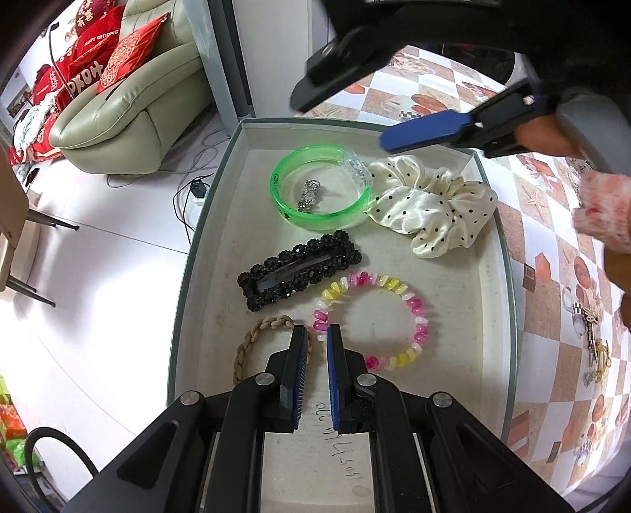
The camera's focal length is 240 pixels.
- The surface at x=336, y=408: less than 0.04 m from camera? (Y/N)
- N.
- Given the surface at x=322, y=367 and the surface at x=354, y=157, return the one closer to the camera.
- The surface at x=322, y=367.
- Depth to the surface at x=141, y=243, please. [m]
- 0.789 m.
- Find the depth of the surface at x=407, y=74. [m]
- 0.264 m.
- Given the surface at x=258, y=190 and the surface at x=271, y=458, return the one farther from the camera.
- The surface at x=258, y=190.
